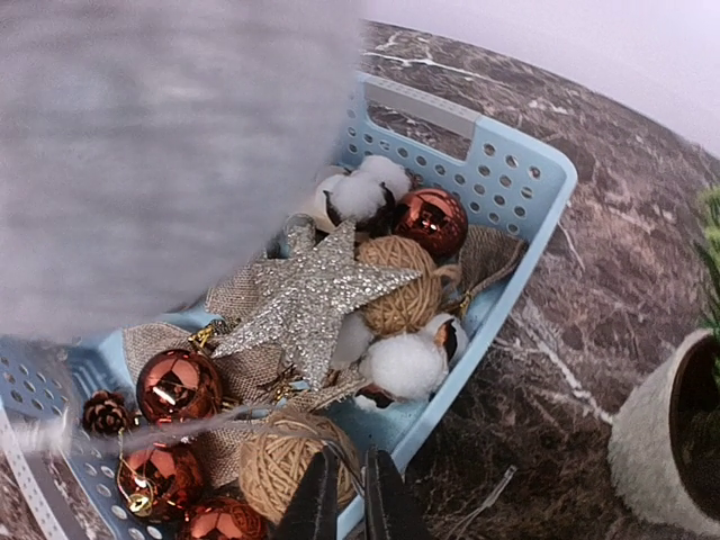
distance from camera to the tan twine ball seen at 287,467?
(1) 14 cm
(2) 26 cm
1
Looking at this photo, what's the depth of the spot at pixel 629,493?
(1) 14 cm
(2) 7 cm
1
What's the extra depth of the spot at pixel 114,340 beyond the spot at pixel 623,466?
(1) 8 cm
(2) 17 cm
1
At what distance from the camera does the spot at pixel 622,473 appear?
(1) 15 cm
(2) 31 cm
1
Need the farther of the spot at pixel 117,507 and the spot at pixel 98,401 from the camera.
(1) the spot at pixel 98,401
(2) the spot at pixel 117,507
1
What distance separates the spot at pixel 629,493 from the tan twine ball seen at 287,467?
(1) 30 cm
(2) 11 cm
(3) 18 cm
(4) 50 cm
3
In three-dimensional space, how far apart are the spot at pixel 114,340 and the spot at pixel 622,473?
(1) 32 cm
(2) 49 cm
1
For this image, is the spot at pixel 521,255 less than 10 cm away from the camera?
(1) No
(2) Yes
1
